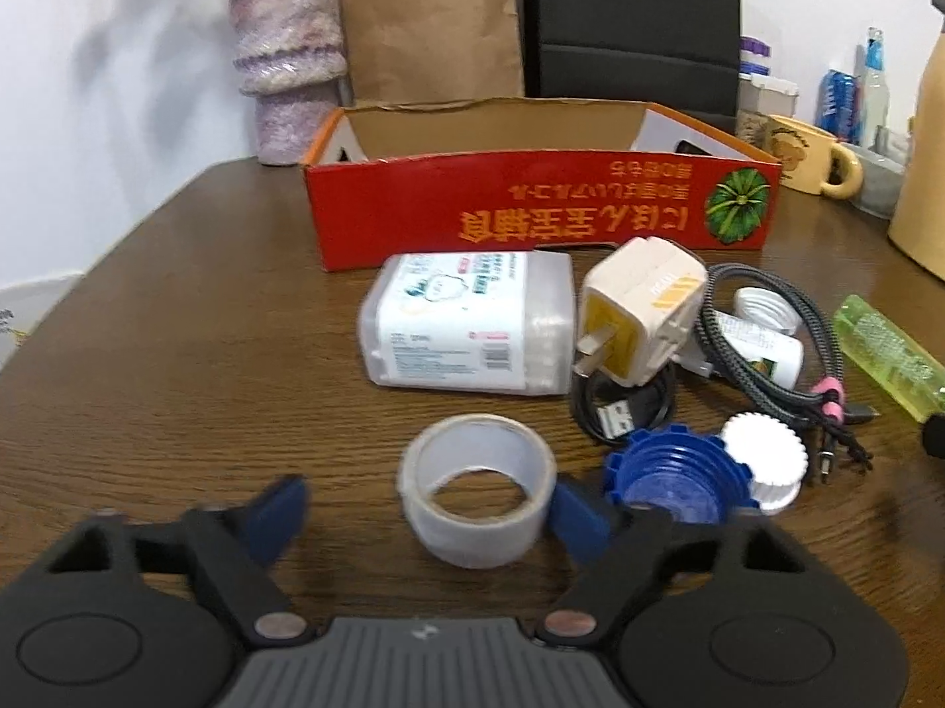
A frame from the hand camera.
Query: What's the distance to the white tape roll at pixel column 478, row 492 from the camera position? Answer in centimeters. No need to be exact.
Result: 17 cm or so.
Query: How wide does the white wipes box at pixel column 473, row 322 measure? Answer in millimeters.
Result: roughly 83 mm
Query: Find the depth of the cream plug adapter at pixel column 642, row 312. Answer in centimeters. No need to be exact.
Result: Close to 15 cm.
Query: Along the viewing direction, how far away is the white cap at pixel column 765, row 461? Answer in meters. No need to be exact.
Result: Estimated at 0.15 m.
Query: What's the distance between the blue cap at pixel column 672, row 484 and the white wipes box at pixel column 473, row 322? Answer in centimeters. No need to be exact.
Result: Looks like 9 cm.
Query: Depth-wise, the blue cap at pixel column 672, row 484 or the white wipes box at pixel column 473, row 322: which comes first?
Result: The closer one is the blue cap.
